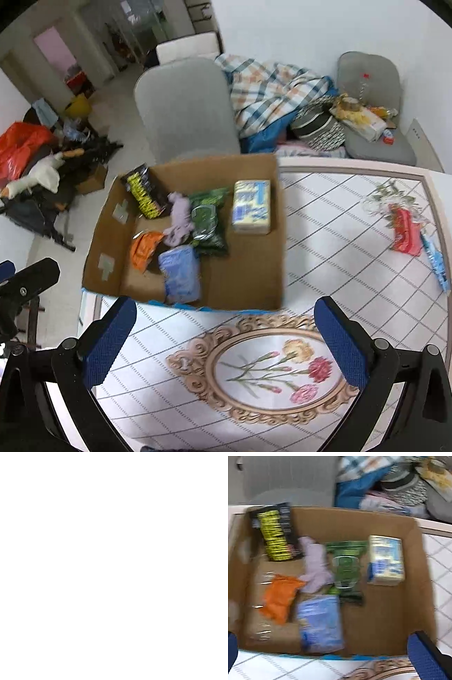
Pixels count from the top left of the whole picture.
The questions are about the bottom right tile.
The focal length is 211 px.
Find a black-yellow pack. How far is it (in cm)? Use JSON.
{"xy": [275, 531], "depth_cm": 37.8}
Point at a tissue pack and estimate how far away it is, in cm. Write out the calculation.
Location: (386, 560)
Opposite edges: (386, 536), (386, 585)
Size in pixels = 585 - 536 = 49 px
Physical size: about 9.8 cm
Depth = focal length * physical size / size in pixels = 211 * 9.8 / 49 = 42.2 cm
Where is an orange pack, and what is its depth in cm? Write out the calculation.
Location: (280, 598)
Opposite edges: (269, 619), (290, 576)
Size in pixels = sqrt((290 - 269)^2 + (619 - 576)^2) = 48 px
Physical size: about 8.5 cm
Depth = focal length * physical size / size in pixels = 211 * 8.5 / 48 = 37.4 cm
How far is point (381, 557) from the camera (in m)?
0.395
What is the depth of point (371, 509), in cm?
101.5
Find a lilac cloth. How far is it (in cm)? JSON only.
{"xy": [317, 564], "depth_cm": 39.7}
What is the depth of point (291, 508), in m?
0.365
